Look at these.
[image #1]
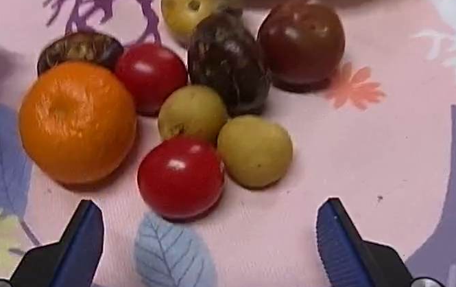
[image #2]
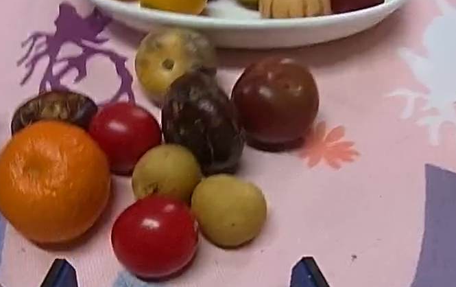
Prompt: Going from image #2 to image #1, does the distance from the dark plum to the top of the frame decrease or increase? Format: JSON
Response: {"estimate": "decrease"}

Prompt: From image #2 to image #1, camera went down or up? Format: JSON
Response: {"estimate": "down"}

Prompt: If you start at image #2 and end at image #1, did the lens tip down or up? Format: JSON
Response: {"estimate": "down"}

